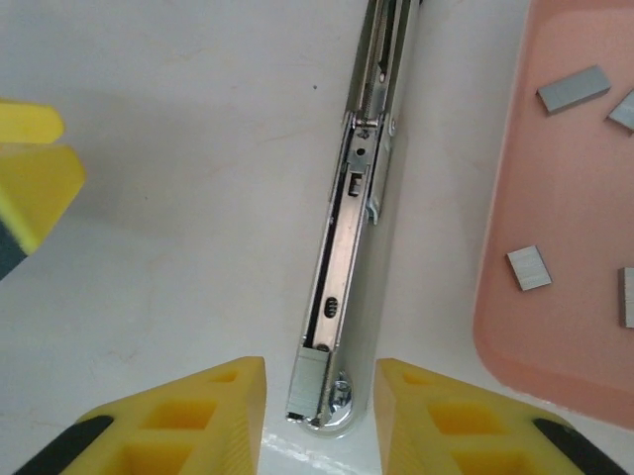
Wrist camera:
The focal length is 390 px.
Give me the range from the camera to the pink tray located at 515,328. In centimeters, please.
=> It's 16.7 centimeters away.
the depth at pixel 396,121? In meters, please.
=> Its depth is about 0.186 meters.
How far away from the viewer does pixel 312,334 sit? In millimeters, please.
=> Depth: 166 millimeters.
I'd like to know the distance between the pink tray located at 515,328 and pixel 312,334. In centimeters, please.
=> I get 8.8 centimeters.
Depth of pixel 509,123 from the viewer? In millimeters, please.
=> 186 millimeters from the camera.
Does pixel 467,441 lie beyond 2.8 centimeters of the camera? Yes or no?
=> yes
